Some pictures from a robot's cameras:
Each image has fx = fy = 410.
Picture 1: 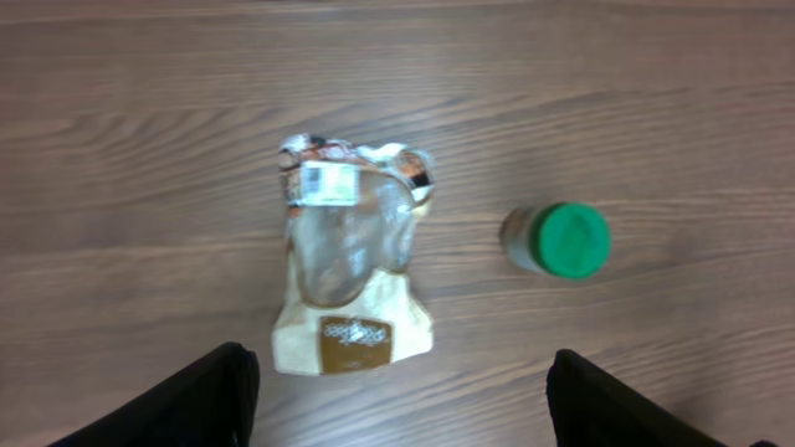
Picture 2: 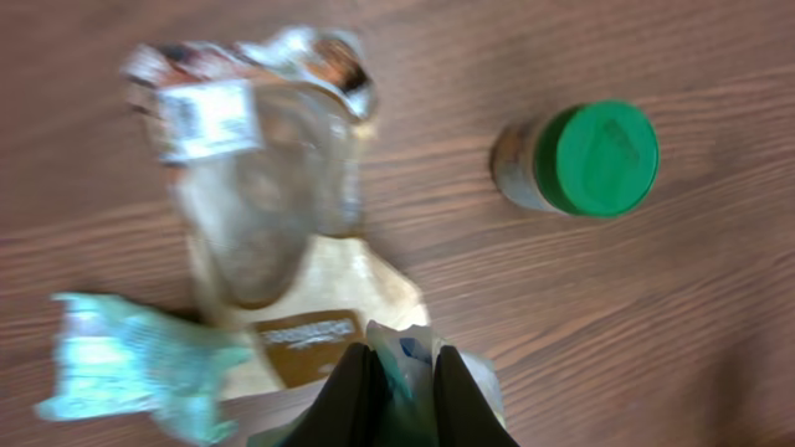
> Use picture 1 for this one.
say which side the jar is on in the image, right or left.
right
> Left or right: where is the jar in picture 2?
right
